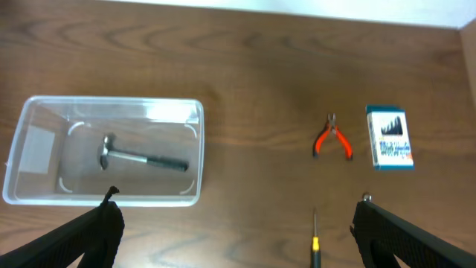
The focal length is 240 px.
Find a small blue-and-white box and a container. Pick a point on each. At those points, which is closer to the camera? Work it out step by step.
Small blue-and-white box: pixel (390, 138), depth ≈ 51.7 cm
Container: pixel (22, 141), depth ≈ 41.1 cm
Comparison: 41.1 < 51.7
Answer: container
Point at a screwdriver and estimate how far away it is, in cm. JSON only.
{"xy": [315, 241], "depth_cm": 46.8}
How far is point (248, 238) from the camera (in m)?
0.475
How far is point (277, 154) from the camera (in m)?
0.519
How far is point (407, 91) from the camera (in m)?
0.570
